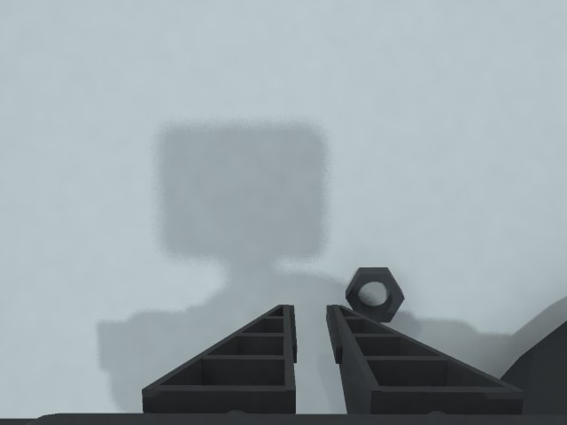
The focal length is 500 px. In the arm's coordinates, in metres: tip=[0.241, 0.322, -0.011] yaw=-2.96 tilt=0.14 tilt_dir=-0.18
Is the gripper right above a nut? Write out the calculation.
Nut: pixel (379, 310)
Spot straight below the gripper: (312, 298)
Error right in the picture ≈ 0.022 m
Error up in the picture ≈ -0.001 m
Picture right, in the arm's axes = (cos(yaw), sin(yaw)) = (cos(-2.96), sin(-2.96)) = (-0.984, -0.181)
Picture up, in the arm's axes = (-sin(yaw), cos(yaw)) = (0.181, -0.984)
Move = error right · picture right + error up · picture up = 0.022 · (-0.984, -0.181) + (-0.001) · (0.181, -0.984) = (-0.022, -0.003) m
Goal = tip + move = (0.241, 0.322) + (-0.022, -0.003) = (0.219, 0.319) m
Length of the move = √((-0.022)² + (-0.003)²) = 0.022 m
Lined up (within 0.02 m)? 0.022 ≥ 0.02, so no
